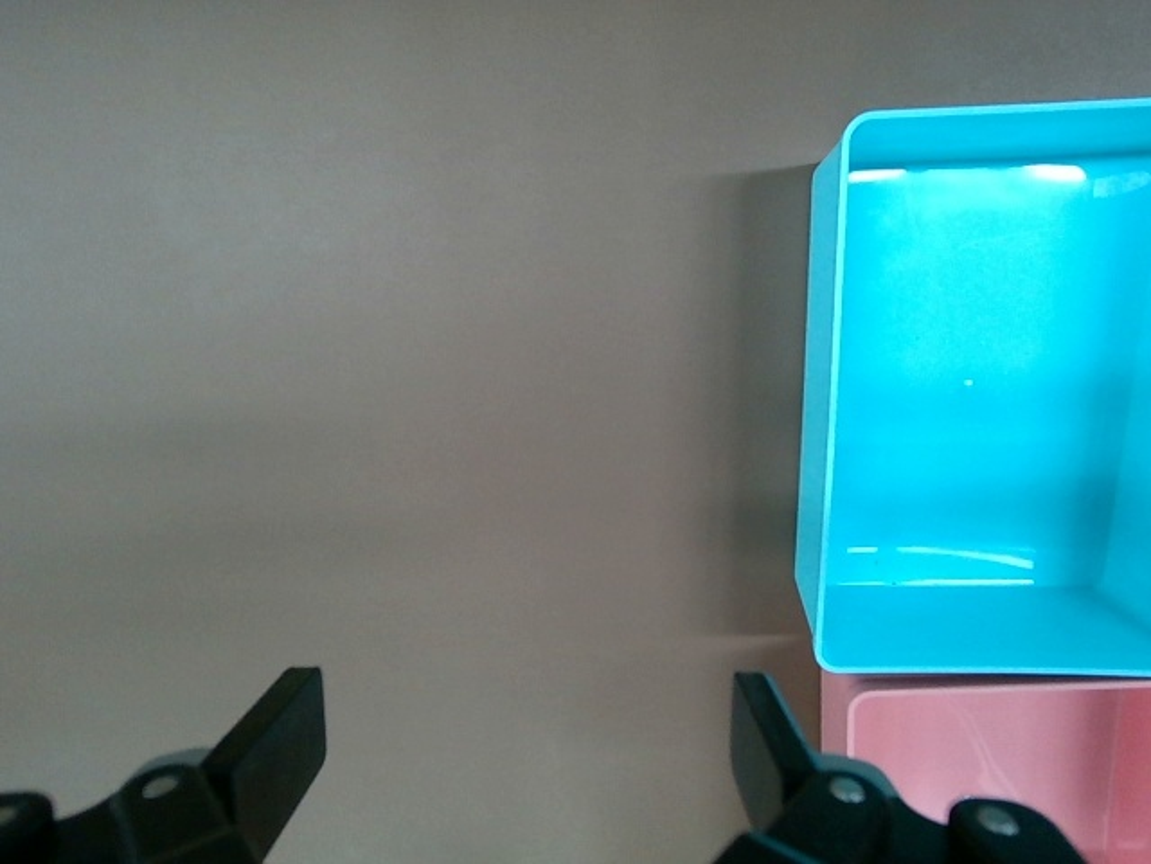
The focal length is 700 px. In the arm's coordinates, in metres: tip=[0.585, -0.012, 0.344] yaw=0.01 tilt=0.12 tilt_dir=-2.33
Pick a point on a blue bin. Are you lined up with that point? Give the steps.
Blue bin: pixel (973, 539)
Going straight down, the gripper lands at: (599, 423)
Error right in the picture ~ 0.269 m
Error up in the picture ~ -0.086 m
Picture right, in the arm's axes = (cos(yaw), sin(yaw)) = (cos(0.01), sin(0.01)) = (1.000, 0.010)
Picture up, in the arm's axes = (-sin(yaw), cos(yaw)) = (-0.010, 1.000)
Move = error right * picture right + error up * picture up = 0.269 * (1.000, 0.010) + (-0.086) * (-0.010, 1.000) = (0.270, -0.083) m
Goal = tip + move = (0.585, -0.012) + (0.270, -0.083) = (0.855, -0.095) m
Length of the move = sqrt(0.270**2 + (-0.083)**2) = 0.282 m
Lined up (within 0.02 m)? 0.282 >= 0.02, so no
